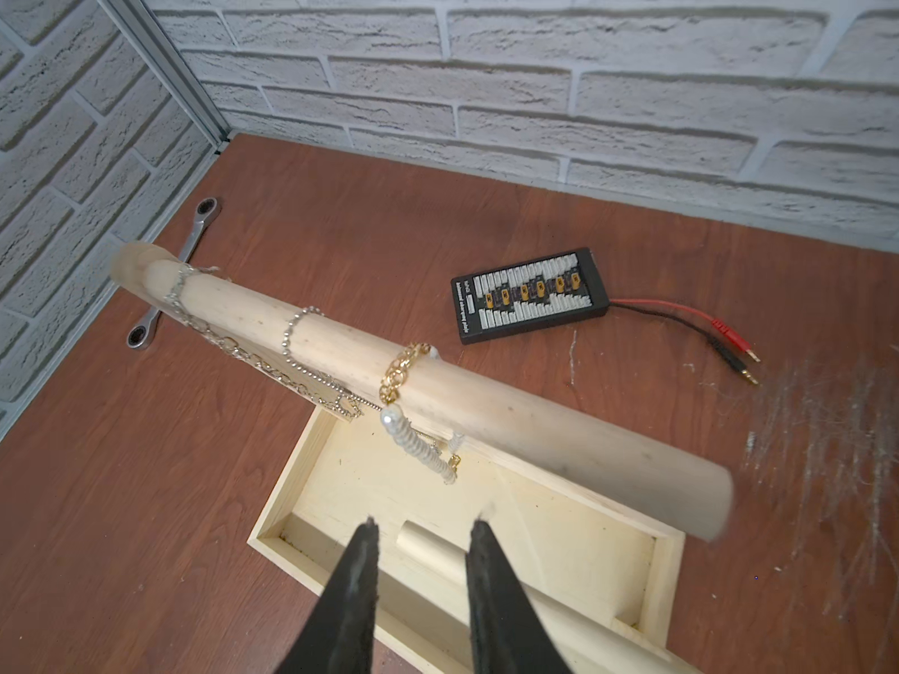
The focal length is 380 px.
Measured only along the gripper's pointing direction, how far away from the fingertips is the black connector board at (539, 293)? In millimeters, please. Roughly is fine. Return JSON.
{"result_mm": 286}
Sideways move to line up with the black connector board, please. In millimeters, please. Roughly is fine. Return JSON. Use signs: + is left.
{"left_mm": -110}
